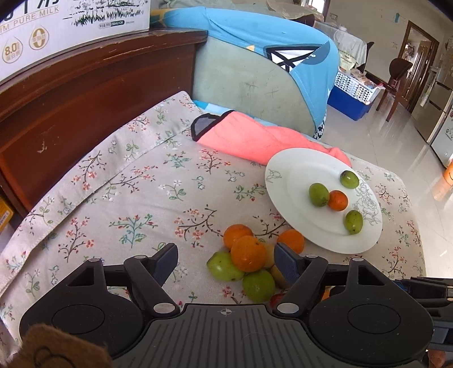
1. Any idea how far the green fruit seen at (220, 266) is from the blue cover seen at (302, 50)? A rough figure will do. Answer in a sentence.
The distance separating the green fruit seen at (220, 266) and the blue cover seen at (302, 50) is roughly 409 millimeters.
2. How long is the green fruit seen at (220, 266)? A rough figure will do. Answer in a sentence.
The physical length of the green fruit seen at (220, 266) comes to roughly 31 millimeters.
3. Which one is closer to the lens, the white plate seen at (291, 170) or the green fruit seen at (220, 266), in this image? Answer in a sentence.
Looking at the white plate seen at (291, 170) and the green fruit seen at (220, 266), what sits nearer the lens is the green fruit.
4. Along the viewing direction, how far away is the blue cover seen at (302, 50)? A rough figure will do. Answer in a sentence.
The z-distance from the camera to the blue cover seen at (302, 50) is 326 millimeters.
